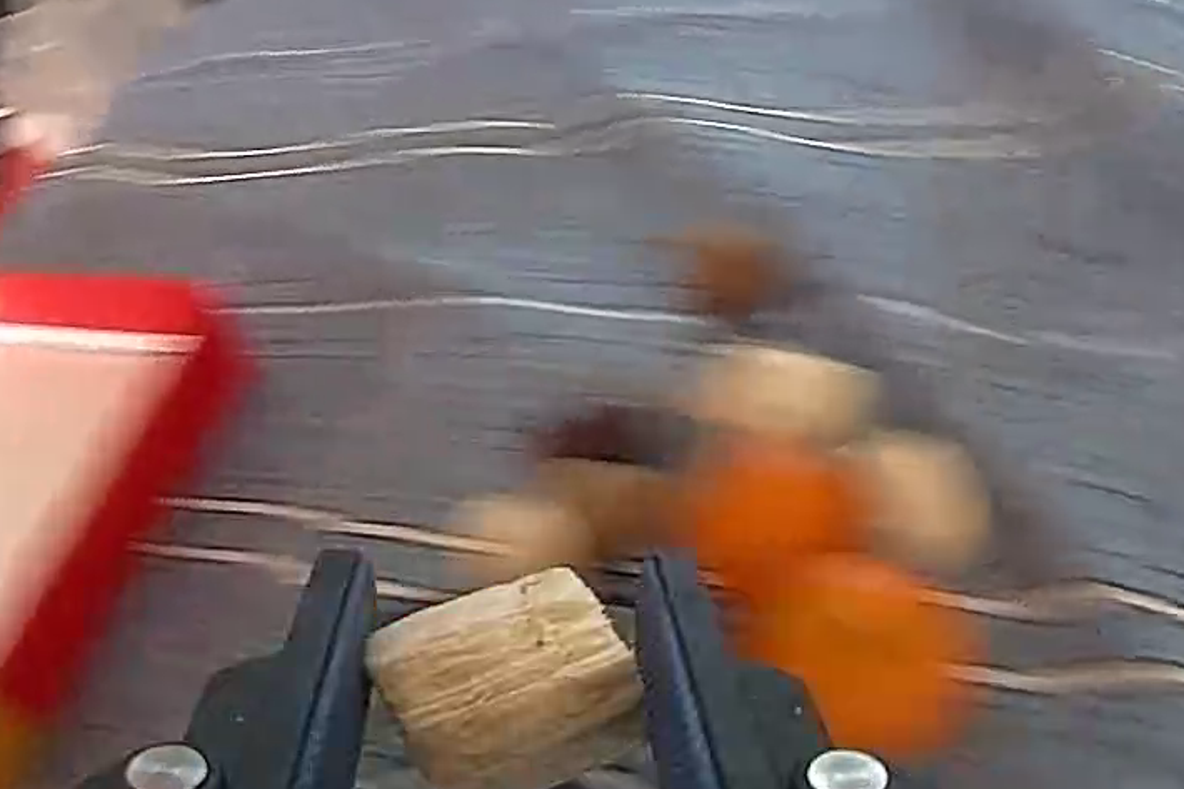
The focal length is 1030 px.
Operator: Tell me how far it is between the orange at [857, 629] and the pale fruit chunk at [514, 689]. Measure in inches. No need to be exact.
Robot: ~3 in
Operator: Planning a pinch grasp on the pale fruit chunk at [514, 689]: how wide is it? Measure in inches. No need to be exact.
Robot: ~1 in
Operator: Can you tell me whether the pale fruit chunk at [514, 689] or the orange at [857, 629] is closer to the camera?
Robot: the pale fruit chunk
